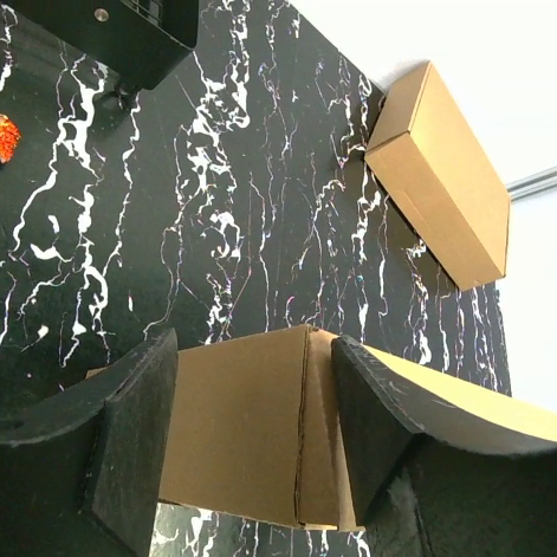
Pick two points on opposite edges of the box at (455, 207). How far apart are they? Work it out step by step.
True span ≈ 29.3 cm
Edges: (388, 94), (497, 278)
Apparent span = sqrt((497 - 388)^2 + (278 - 94)^2) = 214 px
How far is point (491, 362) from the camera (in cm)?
68.6
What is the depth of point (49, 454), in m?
0.07
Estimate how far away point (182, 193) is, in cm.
35.9
